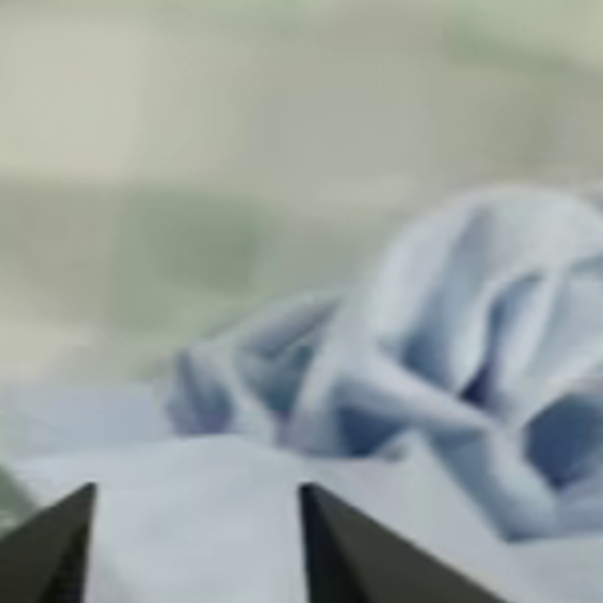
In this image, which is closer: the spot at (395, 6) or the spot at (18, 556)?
the spot at (18, 556)
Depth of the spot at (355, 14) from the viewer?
about 27 cm
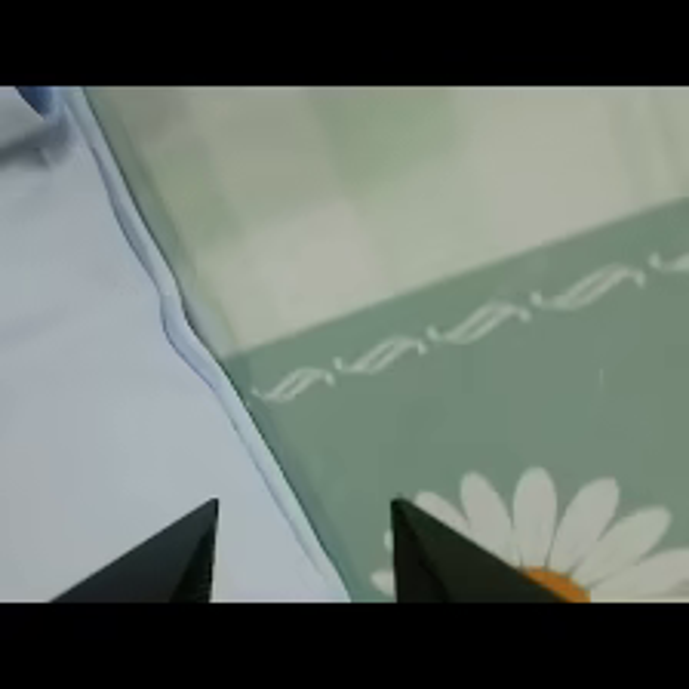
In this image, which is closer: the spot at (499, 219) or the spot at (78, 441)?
the spot at (499, 219)
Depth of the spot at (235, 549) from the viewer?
about 32 cm
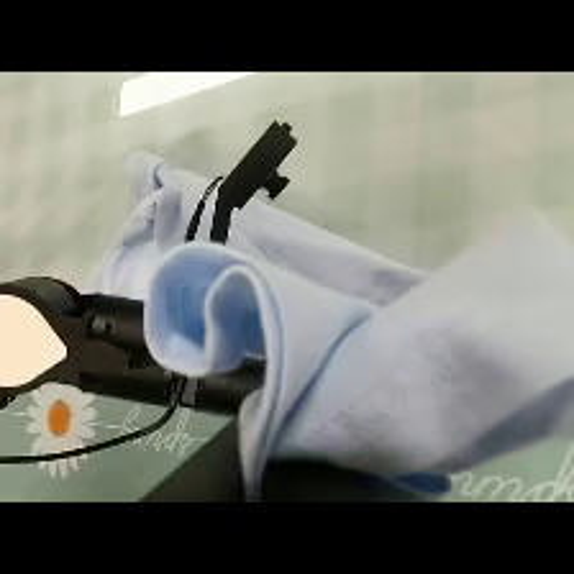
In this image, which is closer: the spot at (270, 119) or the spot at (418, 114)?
the spot at (418, 114)
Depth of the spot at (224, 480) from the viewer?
about 14 cm
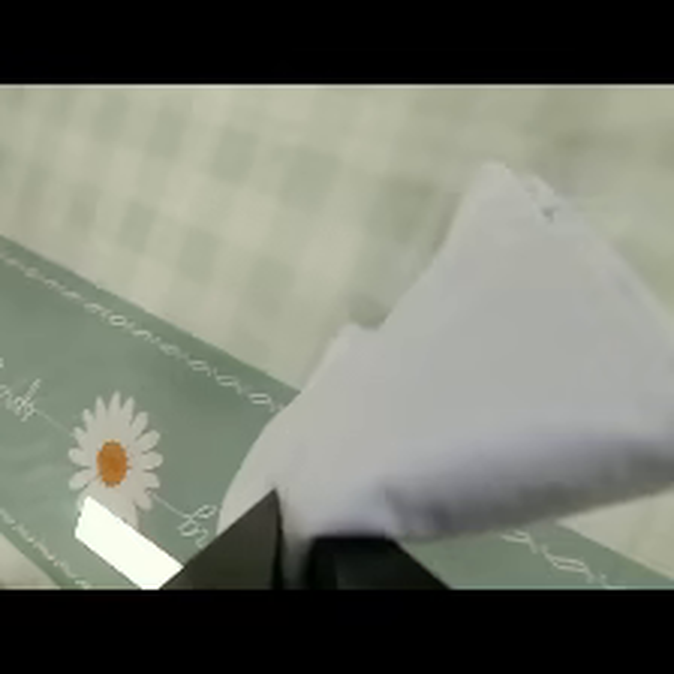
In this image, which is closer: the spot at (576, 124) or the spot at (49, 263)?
the spot at (576, 124)
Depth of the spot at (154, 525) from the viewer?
about 59 cm
